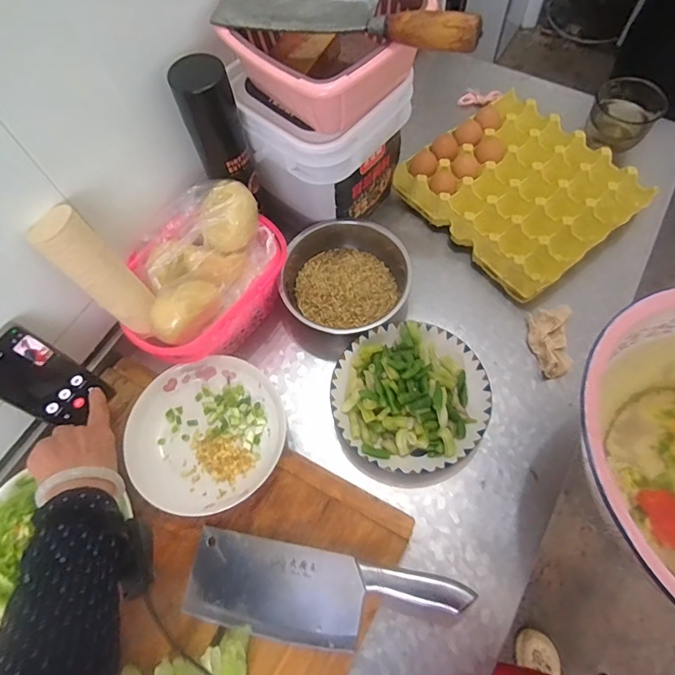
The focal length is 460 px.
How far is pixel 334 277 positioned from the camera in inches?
26.68

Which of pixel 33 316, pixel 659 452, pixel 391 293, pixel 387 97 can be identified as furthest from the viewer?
pixel 391 293

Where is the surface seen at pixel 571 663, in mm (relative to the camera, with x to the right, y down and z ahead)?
(595, 828, 1132)

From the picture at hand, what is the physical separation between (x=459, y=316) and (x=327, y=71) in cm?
37.1

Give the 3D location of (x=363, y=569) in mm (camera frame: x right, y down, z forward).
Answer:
(29, 252, 491)

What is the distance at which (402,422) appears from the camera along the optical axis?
56.4 centimetres

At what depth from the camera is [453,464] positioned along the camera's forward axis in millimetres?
551

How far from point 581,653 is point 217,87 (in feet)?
4.79

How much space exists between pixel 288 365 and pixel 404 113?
1.243 ft

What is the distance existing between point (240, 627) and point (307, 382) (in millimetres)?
301

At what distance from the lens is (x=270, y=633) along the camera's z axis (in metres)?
0.49

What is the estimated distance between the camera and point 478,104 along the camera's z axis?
84.5 centimetres

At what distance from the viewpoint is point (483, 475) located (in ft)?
1.89

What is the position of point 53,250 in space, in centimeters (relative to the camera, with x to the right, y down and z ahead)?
(-27.9, -8.5, 46.0)

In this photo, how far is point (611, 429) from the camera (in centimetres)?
45.3

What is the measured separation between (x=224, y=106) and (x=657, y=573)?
60.3 centimetres

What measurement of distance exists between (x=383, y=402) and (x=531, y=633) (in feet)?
3.17

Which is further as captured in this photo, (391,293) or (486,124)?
(486,124)

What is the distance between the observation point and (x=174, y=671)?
0.46 meters

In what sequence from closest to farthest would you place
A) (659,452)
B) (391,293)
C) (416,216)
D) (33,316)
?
(659,452) < (33,316) < (391,293) < (416,216)

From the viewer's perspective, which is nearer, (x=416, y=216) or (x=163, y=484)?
(x=163, y=484)

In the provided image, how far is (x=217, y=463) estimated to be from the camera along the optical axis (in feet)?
1.81

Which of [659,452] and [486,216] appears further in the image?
[486,216]
